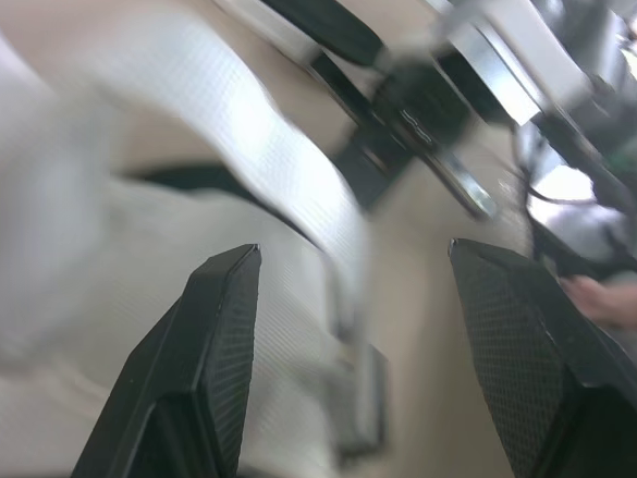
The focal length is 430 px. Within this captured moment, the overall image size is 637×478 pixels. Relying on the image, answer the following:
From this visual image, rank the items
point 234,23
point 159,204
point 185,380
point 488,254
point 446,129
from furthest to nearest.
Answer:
1. point 234,23
2. point 446,129
3. point 159,204
4. point 488,254
5. point 185,380

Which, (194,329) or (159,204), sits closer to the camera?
(194,329)

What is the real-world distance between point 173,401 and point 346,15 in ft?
1.21

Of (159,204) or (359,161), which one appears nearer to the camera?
(159,204)

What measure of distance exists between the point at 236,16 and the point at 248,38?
1.7 cm

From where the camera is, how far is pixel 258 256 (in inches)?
3.84

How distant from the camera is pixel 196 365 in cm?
6.1

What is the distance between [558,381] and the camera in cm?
5.9

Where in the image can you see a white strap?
(255,175)

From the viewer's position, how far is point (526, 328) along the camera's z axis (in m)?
0.07

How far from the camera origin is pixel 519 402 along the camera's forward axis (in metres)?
0.07

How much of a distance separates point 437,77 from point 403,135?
0.03 m

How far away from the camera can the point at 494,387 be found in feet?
0.26

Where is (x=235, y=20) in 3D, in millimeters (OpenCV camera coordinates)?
(-61, -163, 316)

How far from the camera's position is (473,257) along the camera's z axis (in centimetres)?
8.9

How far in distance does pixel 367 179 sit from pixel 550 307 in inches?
5.42

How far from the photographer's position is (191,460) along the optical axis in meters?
0.06

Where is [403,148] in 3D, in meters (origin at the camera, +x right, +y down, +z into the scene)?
(0.038, -0.041, 0.193)
